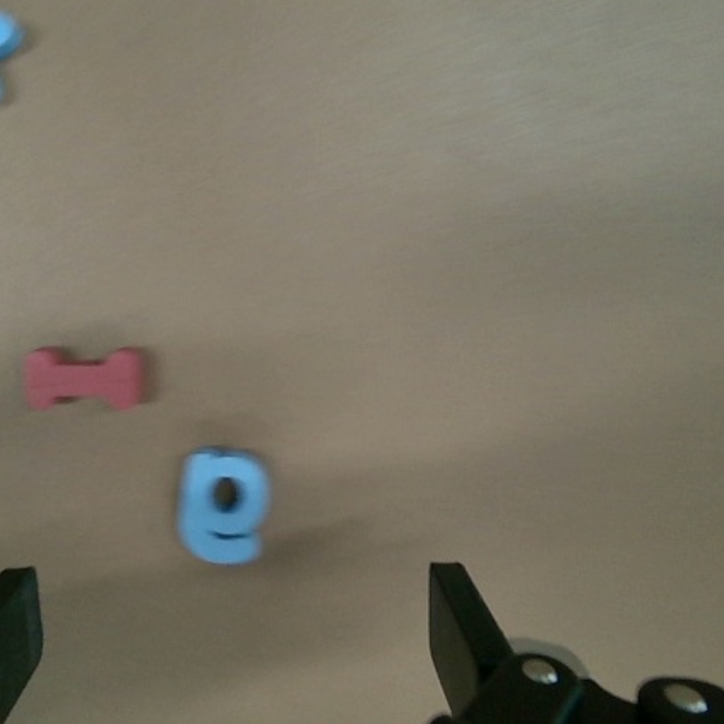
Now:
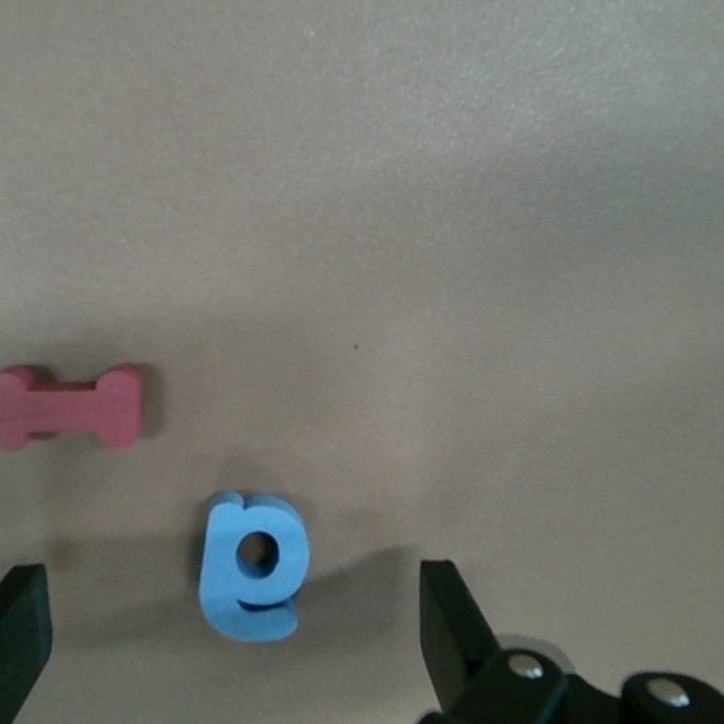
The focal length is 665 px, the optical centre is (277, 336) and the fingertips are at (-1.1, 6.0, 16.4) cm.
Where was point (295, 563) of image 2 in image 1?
[257, 503]
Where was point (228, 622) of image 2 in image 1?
[201, 546]
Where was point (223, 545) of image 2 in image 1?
[198, 486]
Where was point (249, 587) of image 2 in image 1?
[220, 520]
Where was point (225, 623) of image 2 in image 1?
[199, 548]
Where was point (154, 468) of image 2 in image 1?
[150, 426]
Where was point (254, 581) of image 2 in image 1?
[223, 515]
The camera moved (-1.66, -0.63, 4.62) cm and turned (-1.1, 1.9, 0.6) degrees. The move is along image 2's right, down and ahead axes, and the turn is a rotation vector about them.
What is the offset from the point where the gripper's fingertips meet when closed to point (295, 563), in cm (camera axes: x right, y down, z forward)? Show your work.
Match in image 1: (257, 503)
Lens distortion: small
With the camera's turn undone = (257, 503) rotated by (1.1, -1.9, -0.6) degrees = (237, 490)
Disparity in y = 490 - 563 = -73 px
Pixels from centre = 490 - 336 = 154 px
Depth = (focal length * move down - pixels from centre * move ahead) / disparity = (665 * (-0.63) - 154 * 4.62) / (-73) = (-418.95 - 711.48) / (-73) = -1130.43 / (-73) = 15.5 cm
Right of the camera = (x - centre x) * depth / focal length = (295 - 277) * 15.5 / 665 = 0.4 cm
Down from the camera = (y - centre y) * depth / focal length = (563 - 336) * 15.5 / 665 = 5.3 cm
Offset = (right, down, depth) - fingertips = (0.4, 5.3, 15.5) - (-1.1, 6.0, 16.4) = (1.5, -0.7, -0.9) cm
Between the fingers? yes
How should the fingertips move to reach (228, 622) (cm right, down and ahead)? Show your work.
Match in image 1: (201, 546)
Lens distortion: small
With the camera's turn undone = (201, 546) rotated by (1.1, -1.9, -0.6) degrees = (181, 534)
Disparity in y = 534 - 622 = -88 px
Pixels from centre = 534 - 336 = 198 px
Depth = (focal length * move down - pixels from centre * move ahead) / disparity = (665 * (-0.63) - 198 * 4.62) / (-88) = (-418.95 - 914.76) / (-88) = -1333.71 / (-88) = 15.2 cm
Right of the camera = (x - centre x) * depth / focal length = (228 - 277) * 15.2 / 665 = -1.1 cm
Down from the camera = (y - centre y) * depth / focal length = (622 - 336) * 15.2 / 665 = 6.5 cm
Offset = (right, down, depth) - fingertips = (-1.1, 6.5, 15.2) - (-1.1, 6.0, 16.4) = (0.0, 0.5, -1.2) cm
Between the fingers? yes
